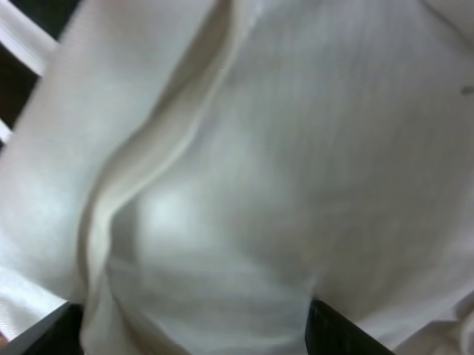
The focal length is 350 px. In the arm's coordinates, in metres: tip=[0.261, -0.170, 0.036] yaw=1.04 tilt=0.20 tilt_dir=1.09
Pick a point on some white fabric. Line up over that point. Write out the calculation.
White fabric: pixel (274, 152)
Going straight down, the gripper lands at: (194, 316)
Gap right in the picture ≈ 0.018 m
Gap up in the picture ≈ 0.046 m
Picture right, in the arm's axes = (cos(yaw), sin(yaw)) = (cos(1.04), sin(1.04)) = (0.506, 0.862)
Picture up, in the arm's axes = (-sin(yaw), cos(yaw)) = (-0.862, 0.506)
Move = gap right * picture right + gap up * picture up = 0.018 * (0.506, 0.862) + 0.046 * (-0.862, 0.506) = (-0.031, 0.039) m
Target = tip + move = (0.261, -0.170) + (-0.031, 0.039) = (0.230, -0.131) m
Distance to move = sqrt((-0.031)^2 + 0.039^2) = 0.050 m
Lined up before moving (within 0.02 m)? 0.050 >= 0.02, so no
